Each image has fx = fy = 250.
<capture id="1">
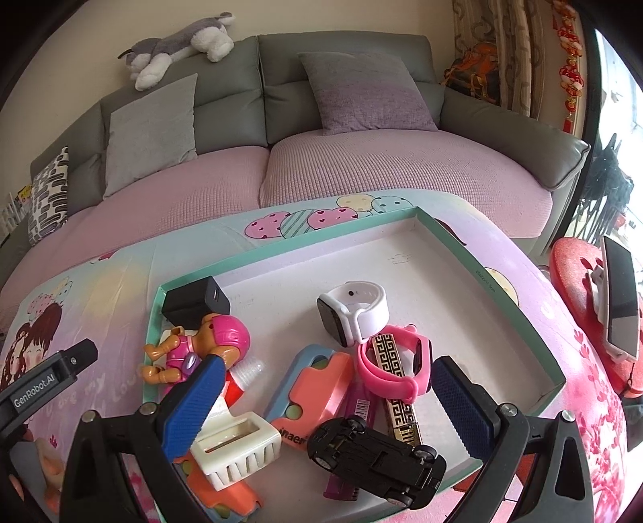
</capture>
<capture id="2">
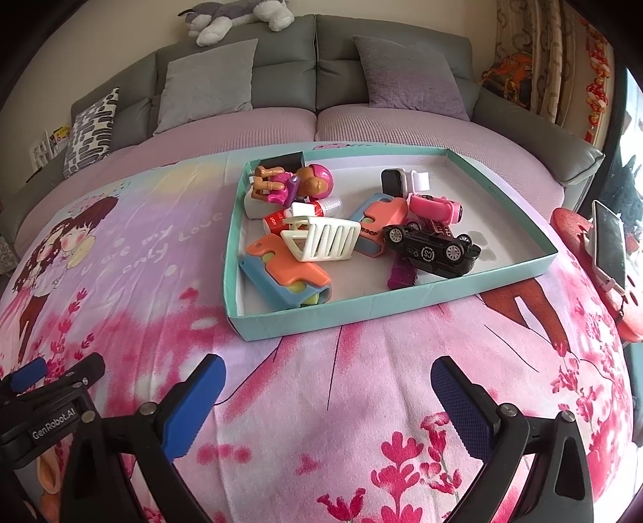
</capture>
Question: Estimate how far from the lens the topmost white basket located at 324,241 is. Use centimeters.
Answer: It's 16.7cm away.

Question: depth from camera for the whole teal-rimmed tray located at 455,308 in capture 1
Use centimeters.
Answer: About 19.0cm.

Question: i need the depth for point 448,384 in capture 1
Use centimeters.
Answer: About 8.7cm.

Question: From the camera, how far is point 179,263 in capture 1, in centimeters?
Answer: Depth: 27.2cm.

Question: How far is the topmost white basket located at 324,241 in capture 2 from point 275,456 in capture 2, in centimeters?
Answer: Close to 13.6cm.

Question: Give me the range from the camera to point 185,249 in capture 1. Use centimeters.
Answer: 29.1cm, roughly.

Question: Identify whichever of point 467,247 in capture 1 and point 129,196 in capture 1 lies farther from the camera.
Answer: Point 129,196 in capture 1 is further.

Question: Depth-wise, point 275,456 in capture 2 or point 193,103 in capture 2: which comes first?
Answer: Pretty sure it's point 275,456 in capture 2.

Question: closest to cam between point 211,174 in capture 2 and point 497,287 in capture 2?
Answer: Point 497,287 in capture 2 is closer.

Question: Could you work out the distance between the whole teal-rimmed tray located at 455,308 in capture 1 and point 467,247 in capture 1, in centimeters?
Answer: I'd say 9.5cm.

